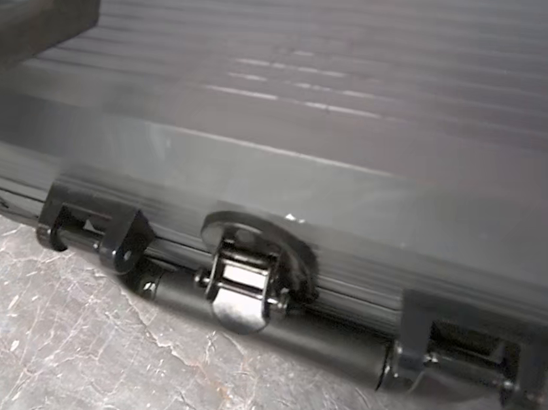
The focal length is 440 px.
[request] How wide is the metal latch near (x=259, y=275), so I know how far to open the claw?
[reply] about 3.3 cm
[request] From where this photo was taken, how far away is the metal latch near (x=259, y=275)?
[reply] about 12.8 cm
